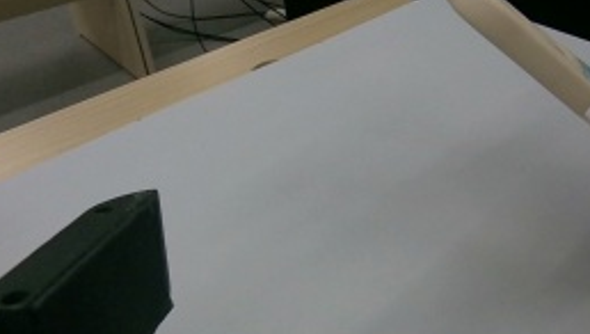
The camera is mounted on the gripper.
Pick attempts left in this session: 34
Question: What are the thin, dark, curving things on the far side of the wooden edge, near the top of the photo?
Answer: They look like cables.

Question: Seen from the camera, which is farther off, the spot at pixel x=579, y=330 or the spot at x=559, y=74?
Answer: spot at pixel x=579, y=330

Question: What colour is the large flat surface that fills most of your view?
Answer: Pale grey or white

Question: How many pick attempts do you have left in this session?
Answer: 34 pick attempts

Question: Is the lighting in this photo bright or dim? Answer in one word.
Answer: Dim

